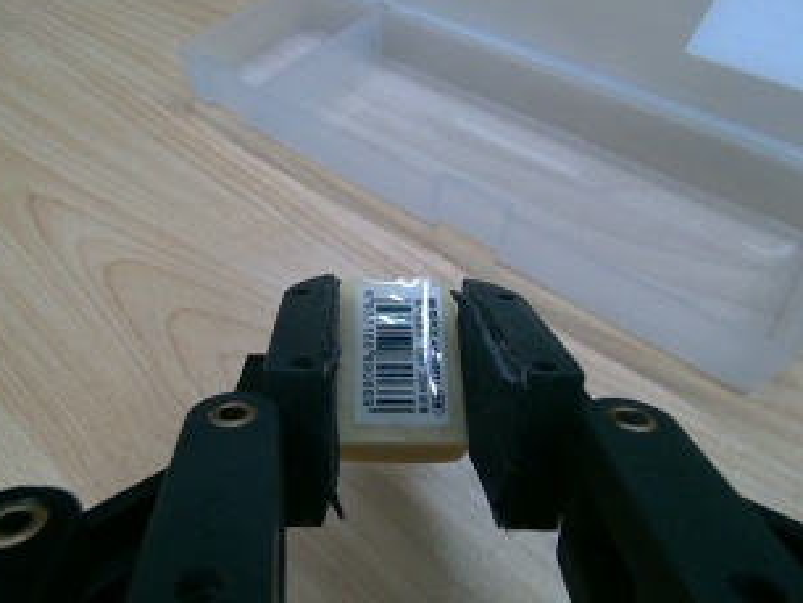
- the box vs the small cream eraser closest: the small cream eraser
